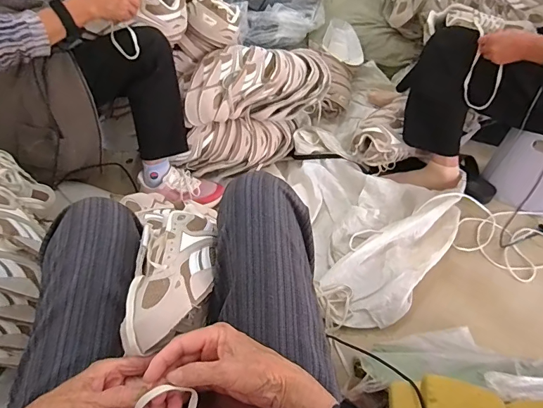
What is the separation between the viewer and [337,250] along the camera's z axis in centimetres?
96.7

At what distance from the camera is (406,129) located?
41.95 inches

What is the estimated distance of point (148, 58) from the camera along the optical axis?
0.867 metres

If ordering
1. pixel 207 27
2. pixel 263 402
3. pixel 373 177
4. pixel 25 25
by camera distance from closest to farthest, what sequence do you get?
pixel 263 402 → pixel 25 25 → pixel 207 27 → pixel 373 177

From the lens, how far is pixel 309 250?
21.97 inches

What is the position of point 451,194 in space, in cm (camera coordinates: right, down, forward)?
(45.3, -2.2, 101.5)

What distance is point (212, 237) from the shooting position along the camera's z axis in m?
0.567

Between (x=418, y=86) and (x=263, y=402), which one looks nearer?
(x=263, y=402)

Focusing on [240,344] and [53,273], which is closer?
[240,344]

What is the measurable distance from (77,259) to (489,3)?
134.9 centimetres

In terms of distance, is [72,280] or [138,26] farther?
[138,26]

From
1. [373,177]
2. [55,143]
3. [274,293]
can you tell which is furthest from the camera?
[373,177]

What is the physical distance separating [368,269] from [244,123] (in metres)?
0.489

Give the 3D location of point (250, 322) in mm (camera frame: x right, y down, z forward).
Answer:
(-25, 136, 457)

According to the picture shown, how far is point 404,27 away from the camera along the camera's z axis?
136.5 cm

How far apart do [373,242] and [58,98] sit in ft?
2.507

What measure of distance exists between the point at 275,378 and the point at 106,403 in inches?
6.39

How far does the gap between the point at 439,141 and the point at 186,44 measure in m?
0.698

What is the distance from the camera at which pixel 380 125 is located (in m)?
1.102

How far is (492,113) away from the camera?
1111 millimetres

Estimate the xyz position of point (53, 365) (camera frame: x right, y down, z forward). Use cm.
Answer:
(-23.6, 17.5, 42.8)

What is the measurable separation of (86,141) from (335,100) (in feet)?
2.375

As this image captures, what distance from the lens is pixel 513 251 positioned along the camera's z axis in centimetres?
100.5
